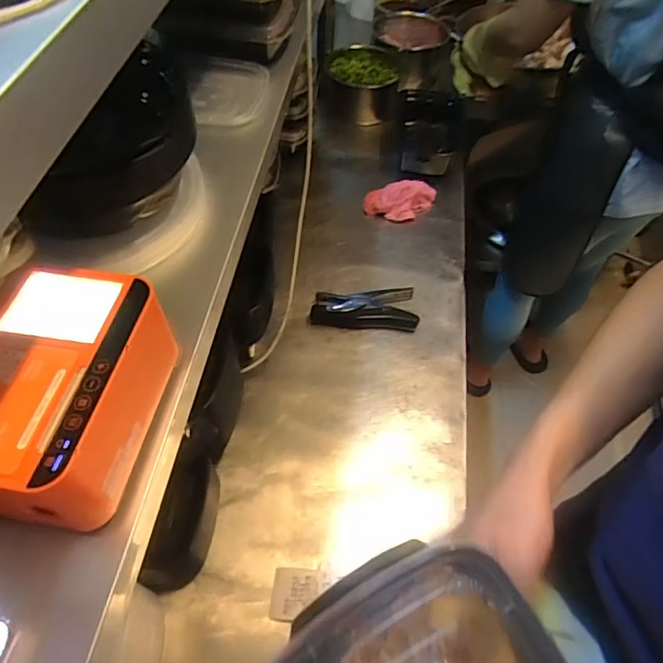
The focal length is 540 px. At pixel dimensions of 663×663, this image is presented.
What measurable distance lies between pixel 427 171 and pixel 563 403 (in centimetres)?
81.7

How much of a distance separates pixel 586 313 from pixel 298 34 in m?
1.605

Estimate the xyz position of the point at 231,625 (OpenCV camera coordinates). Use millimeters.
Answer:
(-111, 327, 599)

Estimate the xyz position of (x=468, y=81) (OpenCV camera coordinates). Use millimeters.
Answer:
(341, -620, 1337)

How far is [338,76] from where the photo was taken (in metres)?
1.178

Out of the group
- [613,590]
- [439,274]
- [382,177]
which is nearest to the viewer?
[613,590]

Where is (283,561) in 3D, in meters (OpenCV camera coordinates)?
(-0.058, 0.278, 0.651)

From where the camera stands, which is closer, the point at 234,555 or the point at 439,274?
the point at 234,555

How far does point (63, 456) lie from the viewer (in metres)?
0.327

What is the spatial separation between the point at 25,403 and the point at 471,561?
0.945 ft

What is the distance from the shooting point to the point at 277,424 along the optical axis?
74.9 cm

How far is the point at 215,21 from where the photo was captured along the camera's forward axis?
707 millimetres

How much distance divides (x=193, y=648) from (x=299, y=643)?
0.403m

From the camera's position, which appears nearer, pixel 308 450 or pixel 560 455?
pixel 560 455

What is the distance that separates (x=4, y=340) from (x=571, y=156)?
3.146 feet

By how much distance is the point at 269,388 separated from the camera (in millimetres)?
790

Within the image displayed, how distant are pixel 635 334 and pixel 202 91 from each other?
60.5 centimetres

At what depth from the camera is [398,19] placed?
1354 mm

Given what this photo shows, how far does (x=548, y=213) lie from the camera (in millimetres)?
1077

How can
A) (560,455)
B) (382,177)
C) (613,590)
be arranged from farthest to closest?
(382,177) > (613,590) > (560,455)

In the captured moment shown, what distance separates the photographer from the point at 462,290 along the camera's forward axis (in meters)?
0.931

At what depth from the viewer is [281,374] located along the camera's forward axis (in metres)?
0.814

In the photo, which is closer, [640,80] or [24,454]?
[24,454]
